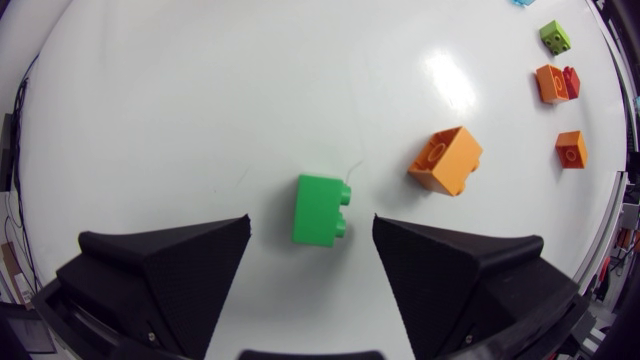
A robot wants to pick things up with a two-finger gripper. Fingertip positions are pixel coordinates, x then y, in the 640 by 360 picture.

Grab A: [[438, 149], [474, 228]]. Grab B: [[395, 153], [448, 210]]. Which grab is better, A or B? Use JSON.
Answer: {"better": "B", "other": "finger_hits_object"}

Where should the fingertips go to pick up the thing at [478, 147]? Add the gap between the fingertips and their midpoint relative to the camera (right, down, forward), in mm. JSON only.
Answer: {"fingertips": [[406, 122], [475, 183]], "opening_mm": 62, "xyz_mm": [79, -5, 117]}

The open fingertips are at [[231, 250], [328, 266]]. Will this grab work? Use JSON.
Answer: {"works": false, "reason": "misses"}

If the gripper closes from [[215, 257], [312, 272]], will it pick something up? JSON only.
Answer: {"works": false, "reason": "misses"}

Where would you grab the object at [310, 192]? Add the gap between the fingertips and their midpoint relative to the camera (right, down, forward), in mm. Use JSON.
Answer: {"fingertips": [[279, 198], [363, 207]], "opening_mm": 46, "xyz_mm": [6, 22, 121]}

